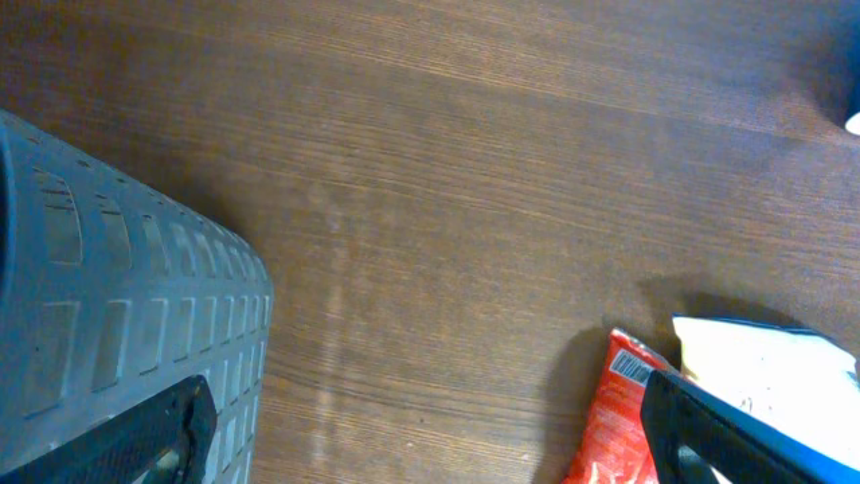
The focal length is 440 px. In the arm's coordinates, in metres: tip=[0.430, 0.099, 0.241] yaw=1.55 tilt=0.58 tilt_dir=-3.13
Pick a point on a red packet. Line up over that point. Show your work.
Red packet: pixel (613, 459)
Going straight down, the gripper lands at: (437, 324)
Offset right in the image ≈ 0.124 m
Offset up in the image ≈ -0.090 m
Image right, in the arm's axes = (cos(yaw), sin(yaw)) = (cos(1.55), sin(1.55)) = (0.021, 1.000)
Image up, in the arm's axes = (-sin(yaw), cos(yaw)) = (-1.000, 0.021)
Move = offset right × image right + offset up × image up = 0.124 × (0.021, 1.000) + (-0.090) × (-1.000, 0.021) = (0.093, 0.122) m
Goal = tip + move = (0.430, 0.099) + (0.093, 0.122) = (0.523, 0.221) m
Distance to move = √(0.093² + 0.122²) = 0.153 m
Lined up before moving (within 0.02 m)? 0.153 ≥ 0.02, so no
